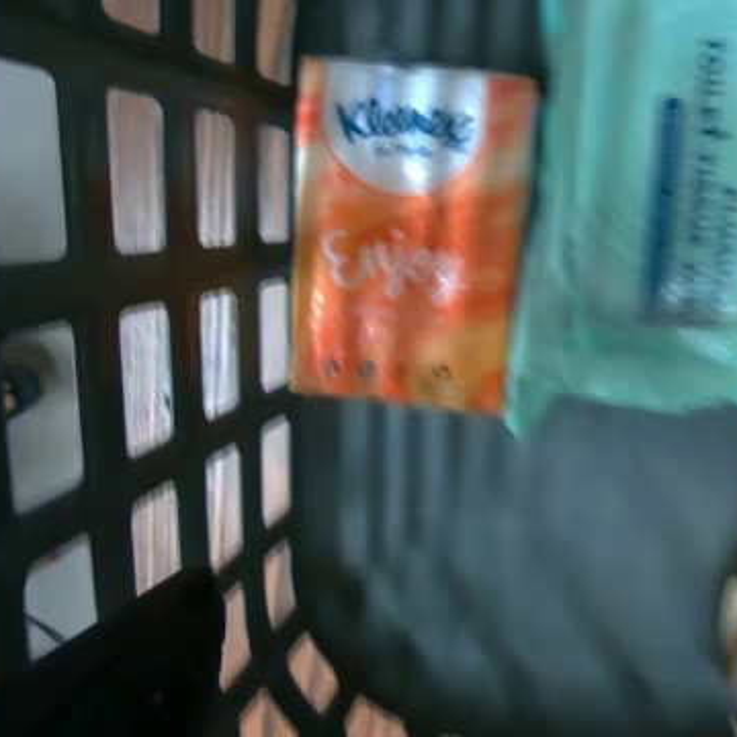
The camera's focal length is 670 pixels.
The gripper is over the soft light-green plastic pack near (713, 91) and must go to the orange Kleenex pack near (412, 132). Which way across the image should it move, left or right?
left
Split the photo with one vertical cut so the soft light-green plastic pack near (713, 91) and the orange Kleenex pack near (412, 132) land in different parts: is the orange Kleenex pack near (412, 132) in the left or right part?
left
